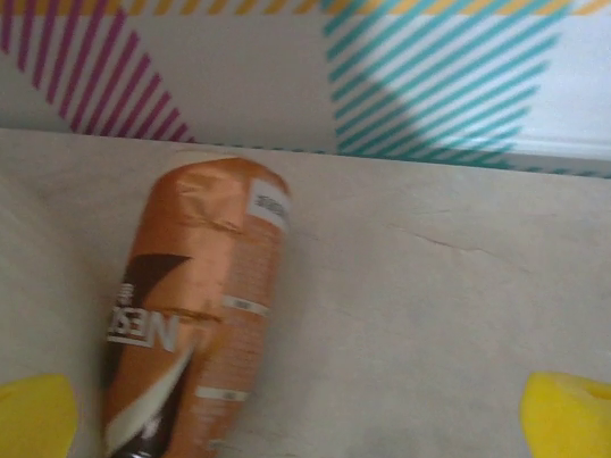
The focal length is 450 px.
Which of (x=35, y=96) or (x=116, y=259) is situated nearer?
(x=116, y=259)

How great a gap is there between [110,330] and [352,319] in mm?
98

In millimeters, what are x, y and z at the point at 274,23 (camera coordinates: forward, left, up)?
(180, 13, 84)

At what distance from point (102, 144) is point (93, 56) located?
61mm

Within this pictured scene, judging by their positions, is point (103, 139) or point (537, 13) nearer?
point (537, 13)

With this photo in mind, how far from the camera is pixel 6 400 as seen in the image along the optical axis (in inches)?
3.07

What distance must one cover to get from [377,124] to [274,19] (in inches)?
2.85

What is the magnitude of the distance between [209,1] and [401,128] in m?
0.11

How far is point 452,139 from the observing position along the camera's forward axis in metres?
0.22

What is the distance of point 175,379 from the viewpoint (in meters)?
0.14

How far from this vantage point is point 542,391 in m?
0.09

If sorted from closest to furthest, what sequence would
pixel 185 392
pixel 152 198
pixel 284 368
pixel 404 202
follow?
pixel 185 392 → pixel 152 198 → pixel 284 368 → pixel 404 202

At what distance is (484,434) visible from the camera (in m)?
0.17

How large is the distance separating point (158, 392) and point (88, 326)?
39mm

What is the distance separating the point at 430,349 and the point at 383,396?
27 mm

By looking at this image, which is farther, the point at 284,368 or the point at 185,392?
the point at 284,368

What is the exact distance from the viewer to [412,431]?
172mm

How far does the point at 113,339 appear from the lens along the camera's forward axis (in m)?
0.15

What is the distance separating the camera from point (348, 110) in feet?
0.71

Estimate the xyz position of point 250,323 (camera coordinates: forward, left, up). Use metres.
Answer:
(0.156, 0.019, -0.033)

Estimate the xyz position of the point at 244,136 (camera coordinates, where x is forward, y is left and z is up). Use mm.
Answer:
(251, 34, 52)

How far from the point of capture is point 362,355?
0.19 m

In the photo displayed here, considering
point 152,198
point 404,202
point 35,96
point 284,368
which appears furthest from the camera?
point 35,96
